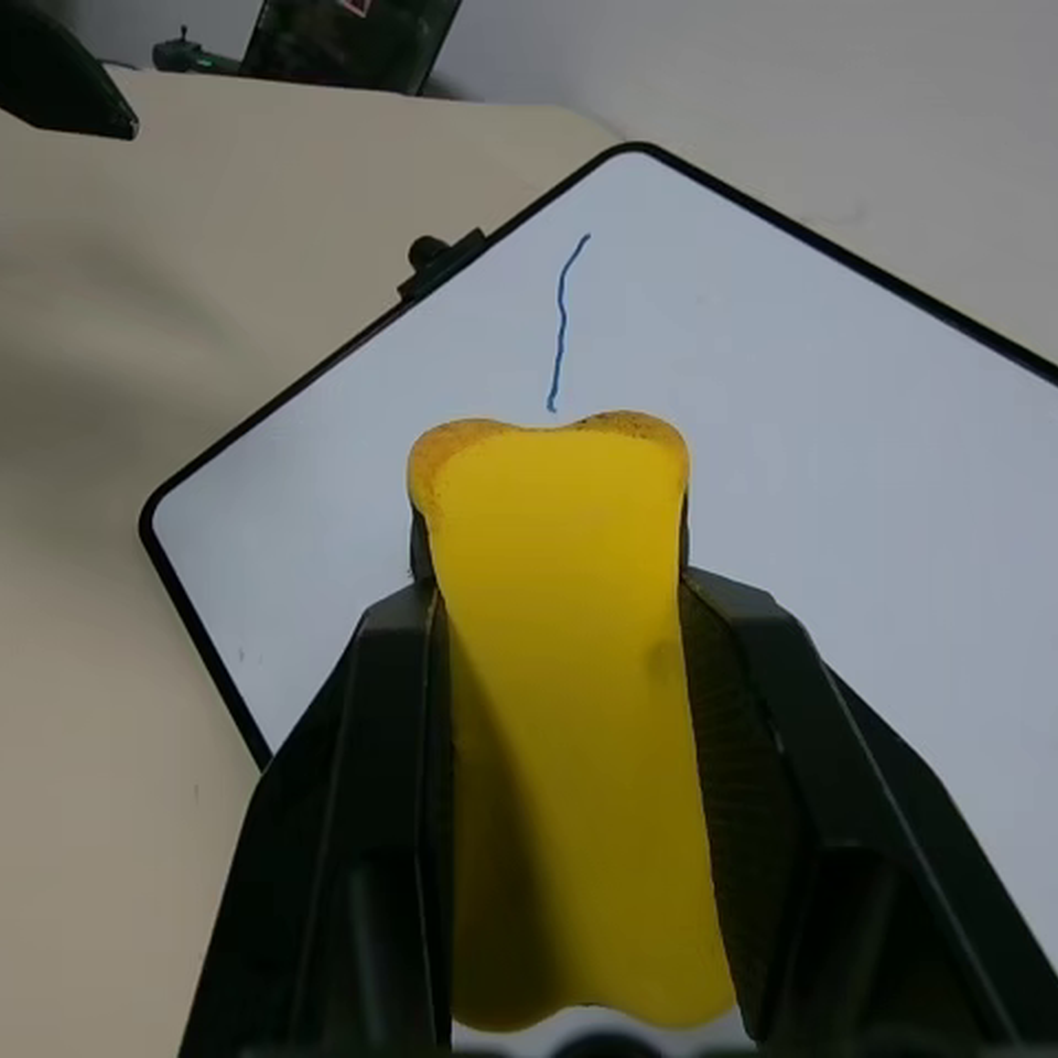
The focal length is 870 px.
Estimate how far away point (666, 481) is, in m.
0.102
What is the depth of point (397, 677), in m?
0.077
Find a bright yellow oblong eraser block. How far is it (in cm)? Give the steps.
Position in the image: (585, 898)
Edge pixels: (545, 430), (593, 1003)
Apparent size = √((593 − 545)² + (1003 − 430)²) = 575 px
True size ≈ 6.1 cm
Distance = focal length × true size ÷ apparent size = 870 × 6.1 ÷ 575 = 9.2 cm
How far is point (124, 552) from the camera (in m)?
0.249
